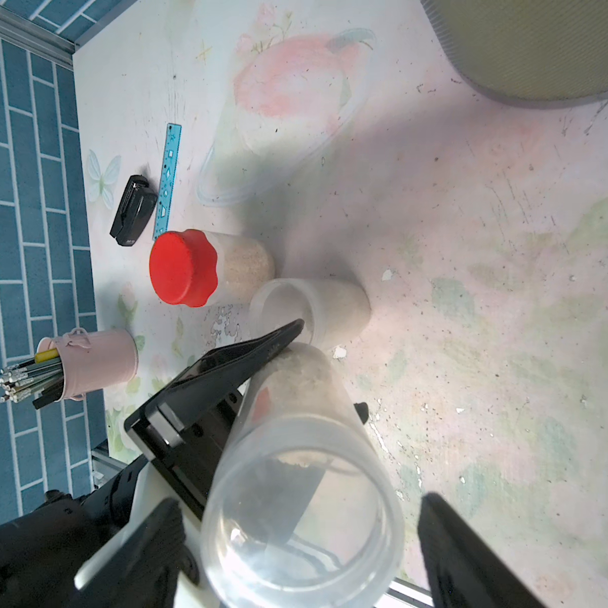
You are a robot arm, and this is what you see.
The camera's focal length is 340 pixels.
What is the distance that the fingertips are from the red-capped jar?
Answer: 25.9cm
